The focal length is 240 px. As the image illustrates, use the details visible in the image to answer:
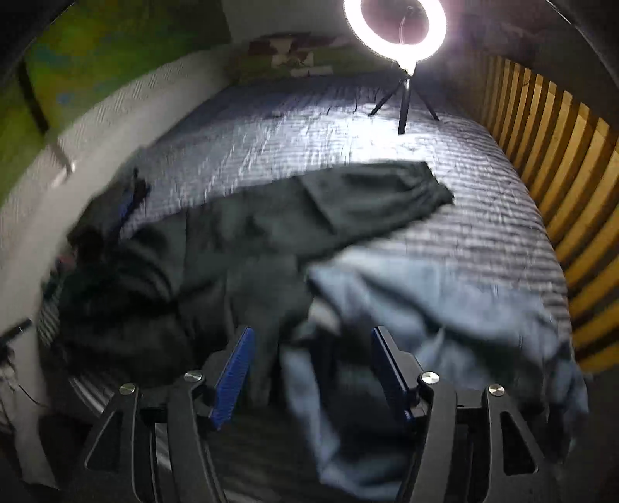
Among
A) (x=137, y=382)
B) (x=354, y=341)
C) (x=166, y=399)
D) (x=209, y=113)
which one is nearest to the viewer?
(x=166, y=399)

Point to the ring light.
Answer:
(394, 27)

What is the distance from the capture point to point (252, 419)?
21.5 centimetres

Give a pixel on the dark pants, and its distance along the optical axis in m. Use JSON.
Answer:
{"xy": [279, 228], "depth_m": 0.359}

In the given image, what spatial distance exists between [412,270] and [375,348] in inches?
5.84

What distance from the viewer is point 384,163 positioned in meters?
0.397

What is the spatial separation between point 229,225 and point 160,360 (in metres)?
0.245

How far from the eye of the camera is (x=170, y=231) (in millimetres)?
398

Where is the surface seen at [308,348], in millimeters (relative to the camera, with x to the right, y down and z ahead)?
(-2, 71, 199)

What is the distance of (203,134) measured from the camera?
69.9 centimetres

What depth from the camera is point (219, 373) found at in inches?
2.88

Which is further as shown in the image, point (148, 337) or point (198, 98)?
point (198, 98)

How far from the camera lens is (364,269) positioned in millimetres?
230

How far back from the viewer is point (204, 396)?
64 millimetres

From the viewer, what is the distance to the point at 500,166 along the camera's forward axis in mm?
375

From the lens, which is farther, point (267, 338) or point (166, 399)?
point (267, 338)

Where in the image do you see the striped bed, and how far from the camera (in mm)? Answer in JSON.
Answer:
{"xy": [293, 131], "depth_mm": 552}

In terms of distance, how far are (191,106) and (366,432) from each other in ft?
5.504

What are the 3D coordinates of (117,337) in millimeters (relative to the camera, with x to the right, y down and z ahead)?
(-331, 121, 294)

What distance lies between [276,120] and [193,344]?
25.56 inches
